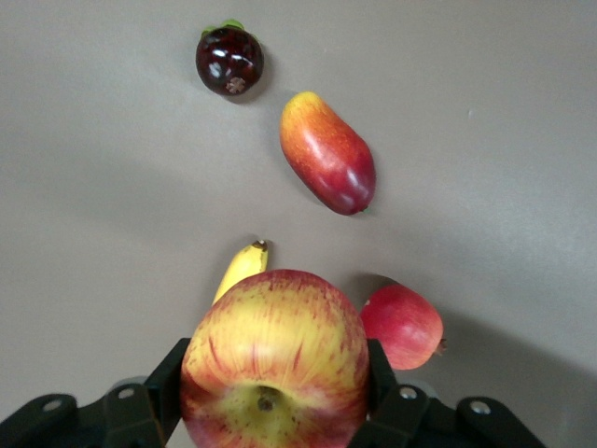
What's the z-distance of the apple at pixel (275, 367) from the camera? 4.4 in
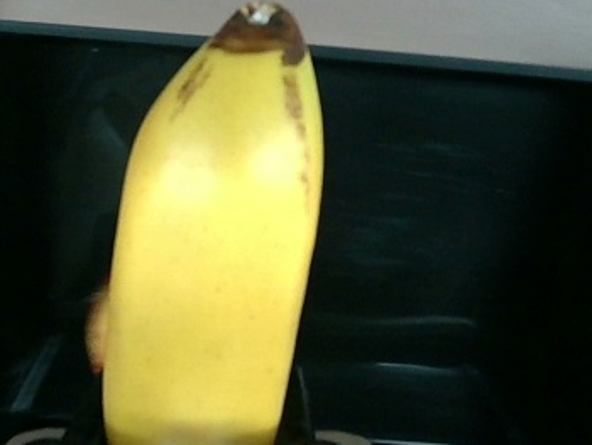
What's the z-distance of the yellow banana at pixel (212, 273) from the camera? 4.3 in
